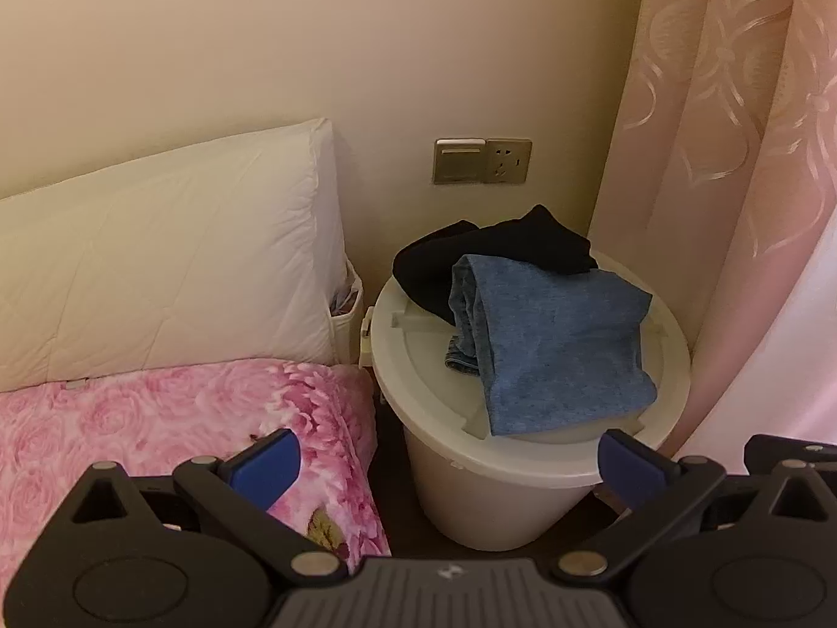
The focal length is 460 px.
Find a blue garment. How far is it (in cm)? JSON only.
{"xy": [551, 344], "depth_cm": 56.0}
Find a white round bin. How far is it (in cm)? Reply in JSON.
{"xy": [490, 494], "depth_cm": 66.7}
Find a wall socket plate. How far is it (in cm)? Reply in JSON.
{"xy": [507, 156], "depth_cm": 73.9}
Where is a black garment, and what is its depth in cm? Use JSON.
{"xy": [538, 239], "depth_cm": 55.8}
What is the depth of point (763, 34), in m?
0.349
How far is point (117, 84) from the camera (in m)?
0.461
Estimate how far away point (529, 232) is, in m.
0.556
